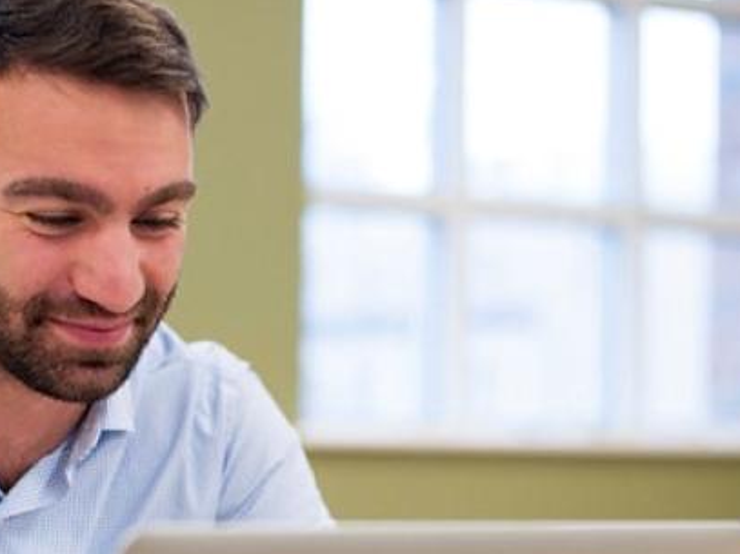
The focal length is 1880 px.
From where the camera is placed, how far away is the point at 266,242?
4.25 m

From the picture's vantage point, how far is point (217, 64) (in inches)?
165

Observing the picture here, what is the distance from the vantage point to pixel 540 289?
4964mm

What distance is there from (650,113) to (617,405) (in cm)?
79

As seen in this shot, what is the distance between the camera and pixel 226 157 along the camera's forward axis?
13.8ft

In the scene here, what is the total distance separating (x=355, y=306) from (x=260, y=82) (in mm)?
693

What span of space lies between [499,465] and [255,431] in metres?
2.89

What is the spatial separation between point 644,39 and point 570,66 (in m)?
0.24

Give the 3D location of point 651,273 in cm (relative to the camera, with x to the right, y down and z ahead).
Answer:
(75, -1, 511)

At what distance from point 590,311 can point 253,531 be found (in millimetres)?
4119

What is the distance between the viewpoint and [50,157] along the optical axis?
1.47 meters

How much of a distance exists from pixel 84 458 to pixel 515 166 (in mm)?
3356

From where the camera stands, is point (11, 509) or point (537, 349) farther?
point (537, 349)

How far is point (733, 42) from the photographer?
529cm

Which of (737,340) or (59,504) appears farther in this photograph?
(737,340)

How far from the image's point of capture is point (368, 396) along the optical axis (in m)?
4.68

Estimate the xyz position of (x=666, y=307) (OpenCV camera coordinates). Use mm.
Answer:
(798, 84, 5144)

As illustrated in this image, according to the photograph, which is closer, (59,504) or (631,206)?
(59,504)

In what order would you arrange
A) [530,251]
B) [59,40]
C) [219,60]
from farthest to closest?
[530,251], [219,60], [59,40]

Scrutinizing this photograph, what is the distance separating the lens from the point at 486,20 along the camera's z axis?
4.90 metres

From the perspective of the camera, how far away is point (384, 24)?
473 cm

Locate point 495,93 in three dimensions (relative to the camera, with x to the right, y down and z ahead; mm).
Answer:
(323, -475, 4908)

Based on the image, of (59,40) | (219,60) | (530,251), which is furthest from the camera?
(530,251)
